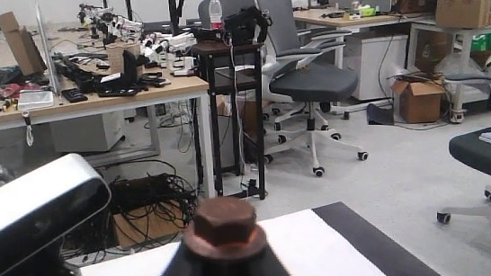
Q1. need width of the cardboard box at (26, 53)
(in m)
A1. Maybe 0.112 m.

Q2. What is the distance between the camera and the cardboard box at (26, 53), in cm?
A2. Maybe 200.5 cm.

